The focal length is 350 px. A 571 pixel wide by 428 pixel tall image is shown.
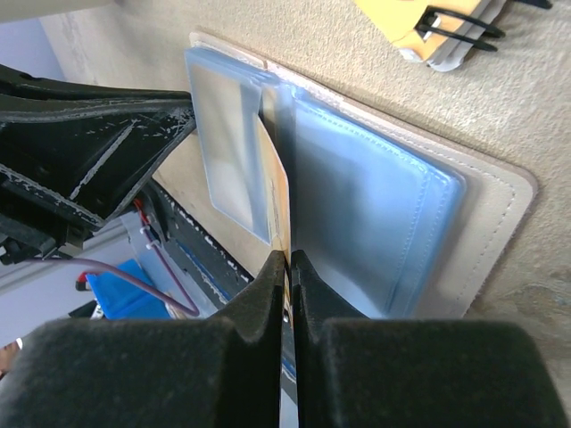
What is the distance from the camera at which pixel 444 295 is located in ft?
0.386

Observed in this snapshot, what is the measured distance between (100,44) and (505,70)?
346 mm

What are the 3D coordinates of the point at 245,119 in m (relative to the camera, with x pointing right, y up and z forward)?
(-0.020, 0.042, 0.151)

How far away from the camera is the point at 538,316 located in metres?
0.094

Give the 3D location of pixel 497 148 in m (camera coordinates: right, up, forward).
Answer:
(0.049, 0.017, 0.083)

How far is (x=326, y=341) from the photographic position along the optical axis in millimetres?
35

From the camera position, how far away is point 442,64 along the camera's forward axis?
80 mm

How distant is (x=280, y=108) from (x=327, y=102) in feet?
0.078

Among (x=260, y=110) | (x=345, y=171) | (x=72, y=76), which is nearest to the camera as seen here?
(x=345, y=171)

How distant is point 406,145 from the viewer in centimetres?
10.0

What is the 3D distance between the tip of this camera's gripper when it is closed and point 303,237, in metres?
0.017

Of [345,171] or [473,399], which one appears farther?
[345,171]

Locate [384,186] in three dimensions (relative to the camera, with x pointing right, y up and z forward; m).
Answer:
(0.029, 0.010, 0.108)

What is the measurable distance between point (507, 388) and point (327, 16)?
106 mm

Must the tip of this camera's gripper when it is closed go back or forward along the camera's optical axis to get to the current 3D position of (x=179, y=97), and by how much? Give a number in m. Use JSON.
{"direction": "forward", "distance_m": 0.034}

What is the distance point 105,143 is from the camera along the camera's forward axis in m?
0.175

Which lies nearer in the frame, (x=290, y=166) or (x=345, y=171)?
(x=345, y=171)

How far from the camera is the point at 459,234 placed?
0.333 feet

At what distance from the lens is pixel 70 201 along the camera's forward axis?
0.571ft

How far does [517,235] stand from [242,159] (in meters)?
0.118

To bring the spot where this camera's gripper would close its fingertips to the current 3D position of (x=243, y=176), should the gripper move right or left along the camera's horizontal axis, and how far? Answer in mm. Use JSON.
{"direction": "left", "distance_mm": 23}

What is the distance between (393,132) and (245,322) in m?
0.067

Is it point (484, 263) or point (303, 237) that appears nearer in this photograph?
point (484, 263)

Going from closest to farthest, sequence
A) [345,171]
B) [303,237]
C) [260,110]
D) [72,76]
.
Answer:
[345,171] < [260,110] < [303,237] < [72,76]

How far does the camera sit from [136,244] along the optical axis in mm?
790

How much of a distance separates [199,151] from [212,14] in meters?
0.100

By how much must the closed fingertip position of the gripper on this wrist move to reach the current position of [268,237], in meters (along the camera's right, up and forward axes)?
(-0.011, 0.006, 0.037)
